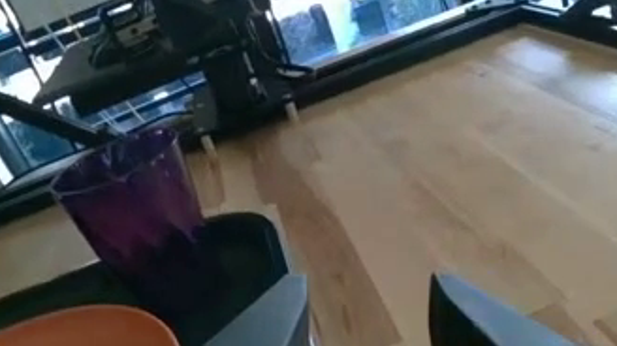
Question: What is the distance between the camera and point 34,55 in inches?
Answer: 119 inches.

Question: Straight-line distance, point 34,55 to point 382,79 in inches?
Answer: 108 inches.

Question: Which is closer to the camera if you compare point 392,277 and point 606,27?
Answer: Point 392,277.

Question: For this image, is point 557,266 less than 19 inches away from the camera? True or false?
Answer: True.

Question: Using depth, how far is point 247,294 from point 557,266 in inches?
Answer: 8 inches.

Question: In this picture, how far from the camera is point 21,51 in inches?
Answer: 118 inches.

